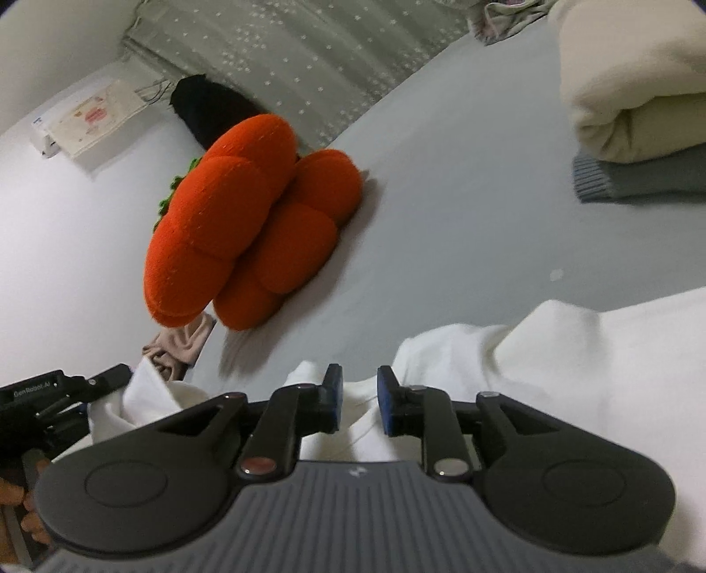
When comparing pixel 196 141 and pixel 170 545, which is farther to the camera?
pixel 196 141

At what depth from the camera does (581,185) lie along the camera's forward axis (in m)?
0.143

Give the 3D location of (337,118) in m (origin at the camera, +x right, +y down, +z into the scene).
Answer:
(-0.124, -1.132, 1.910)

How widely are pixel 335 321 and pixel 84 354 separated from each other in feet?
5.131

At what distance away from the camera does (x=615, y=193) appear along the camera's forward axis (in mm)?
126

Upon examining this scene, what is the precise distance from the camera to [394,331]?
0.226 meters

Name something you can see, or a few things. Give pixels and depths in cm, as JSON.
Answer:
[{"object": "grey bed", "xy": [463, 199], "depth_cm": 25.4}]

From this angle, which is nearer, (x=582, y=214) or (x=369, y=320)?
(x=582, y=214)

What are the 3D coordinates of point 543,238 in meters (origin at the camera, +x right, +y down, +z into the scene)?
(0.106, -0.032, 0.164)

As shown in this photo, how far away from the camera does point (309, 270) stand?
387mm

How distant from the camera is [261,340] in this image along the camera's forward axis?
42.7 centimetres

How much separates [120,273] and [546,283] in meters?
1.854

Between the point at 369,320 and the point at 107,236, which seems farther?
the point at 107,236

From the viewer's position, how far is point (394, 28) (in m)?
1.416

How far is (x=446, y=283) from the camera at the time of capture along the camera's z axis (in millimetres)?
212

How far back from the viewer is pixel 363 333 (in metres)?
0.253

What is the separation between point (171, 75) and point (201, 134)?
2.116ft

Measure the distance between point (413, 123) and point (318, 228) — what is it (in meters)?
0.294
